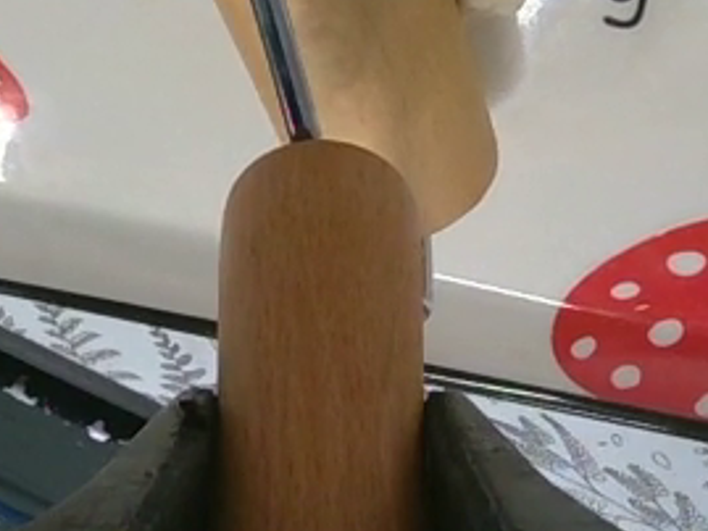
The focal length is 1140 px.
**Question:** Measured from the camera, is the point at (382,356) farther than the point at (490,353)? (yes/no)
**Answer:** no

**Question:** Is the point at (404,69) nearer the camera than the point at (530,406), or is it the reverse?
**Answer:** Pretty sure it's the point at (404,69).

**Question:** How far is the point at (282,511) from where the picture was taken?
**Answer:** The camera is 0.120 m from the point at (282,511).

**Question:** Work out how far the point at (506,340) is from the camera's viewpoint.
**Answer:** Close to 0.278 m.

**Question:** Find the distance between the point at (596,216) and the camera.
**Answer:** The depth is 0.255 m.

